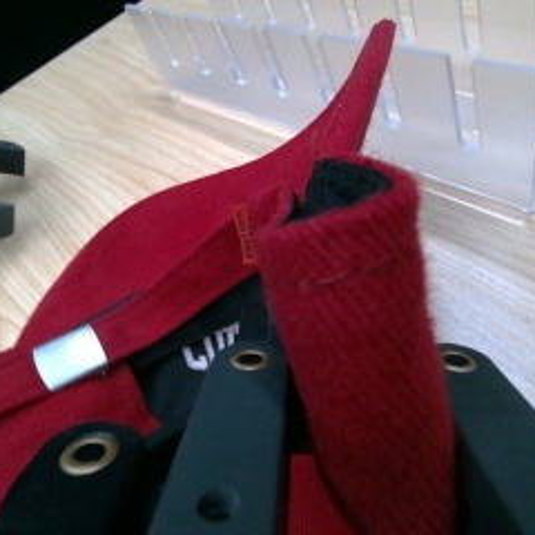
If you cut the picture in two and binned the half without the silver buckle, which half, left or right, did you bin? Return JSON.
=> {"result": "right"}
Someone directly behind the camera, looking where it looks, wants to face the silver buckle. Should they turn left or right? Return JSON.
=> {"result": "left"}
To put the rack located at <435, 90> at the image centre by sliding the object itself, should it move right or left? Return JSON.
=> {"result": "left"}
